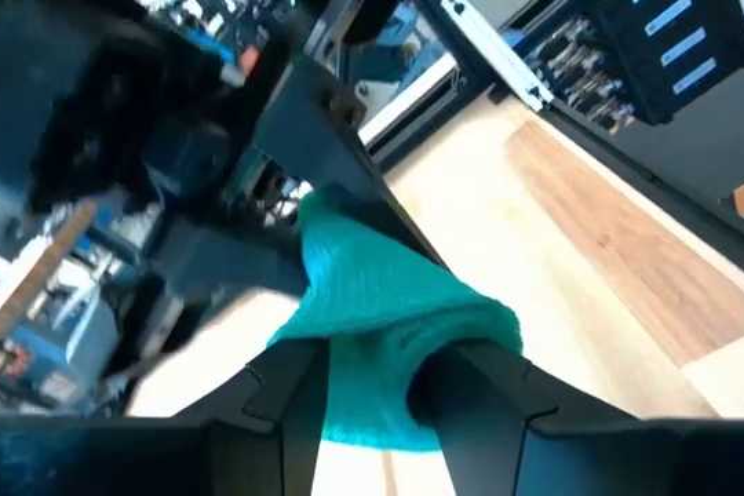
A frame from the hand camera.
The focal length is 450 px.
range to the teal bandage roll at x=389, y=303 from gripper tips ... 18 mm
